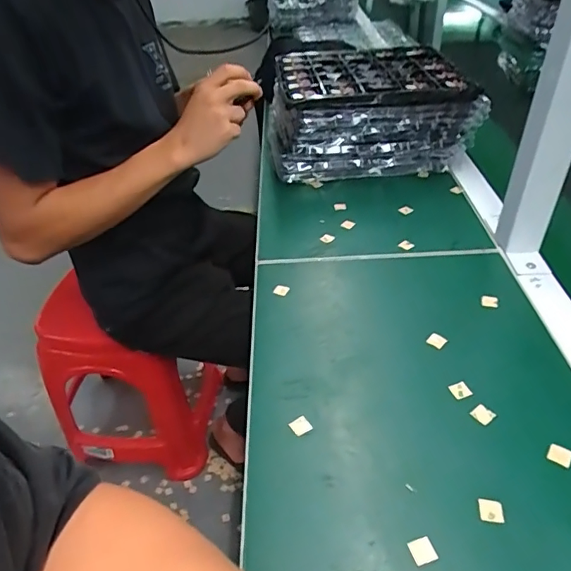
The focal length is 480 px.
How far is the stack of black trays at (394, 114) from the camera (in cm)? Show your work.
Edge pixels: (270, 118), (490, 108)
Real size: about 36.5 cm
Size in the image = sqrt((490 - 270)^2 + (118 - 108)^2) = 220 px
Distance from the camera = focal length * real size / size in the image = 480 * 36.5 / 220 = 79.6 cm
